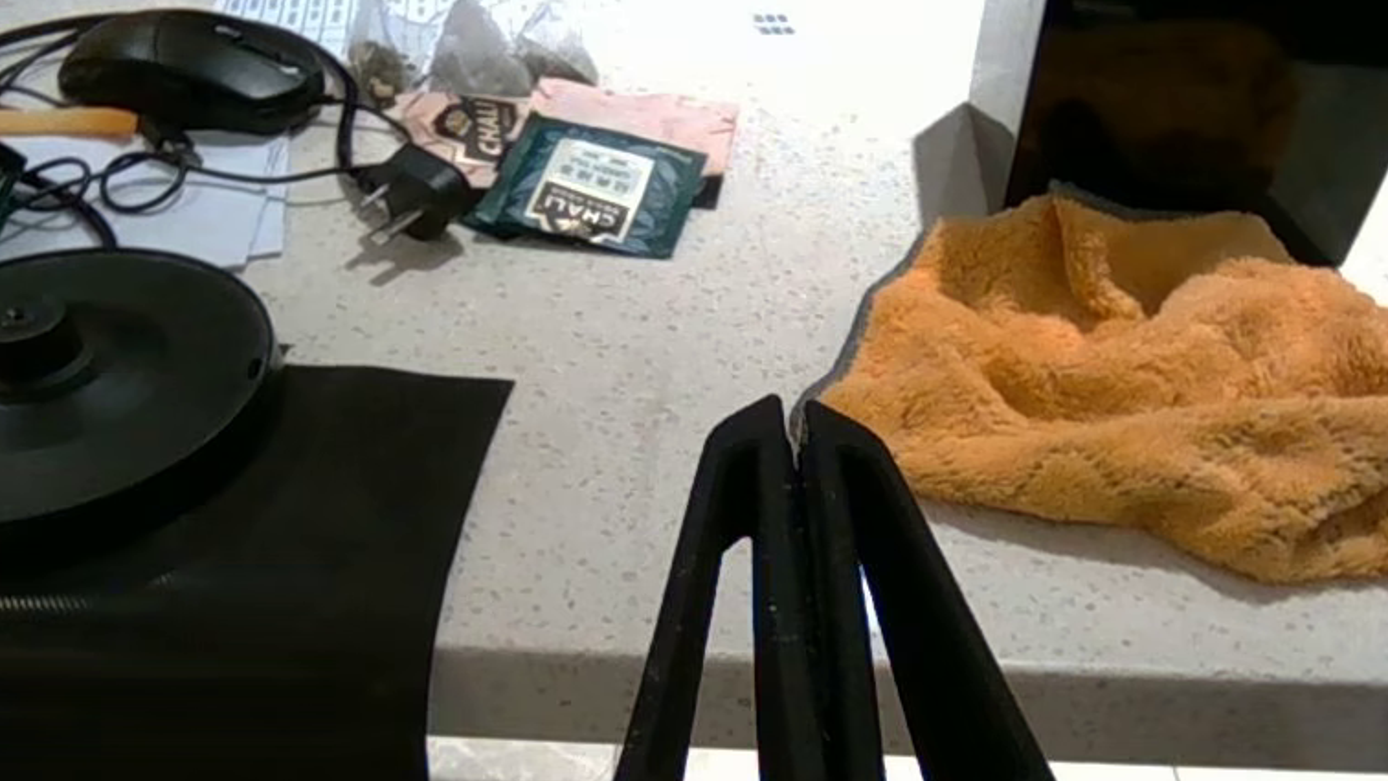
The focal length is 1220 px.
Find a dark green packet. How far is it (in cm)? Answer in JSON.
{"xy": [593, 184], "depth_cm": 46.8}
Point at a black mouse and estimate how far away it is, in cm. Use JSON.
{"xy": [202, 70], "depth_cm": 49.9}
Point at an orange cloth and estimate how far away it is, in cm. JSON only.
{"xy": [1124, 373], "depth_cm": 36.8}
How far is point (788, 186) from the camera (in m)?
0.494
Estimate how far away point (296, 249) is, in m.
0.446
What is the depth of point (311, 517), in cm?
34.2
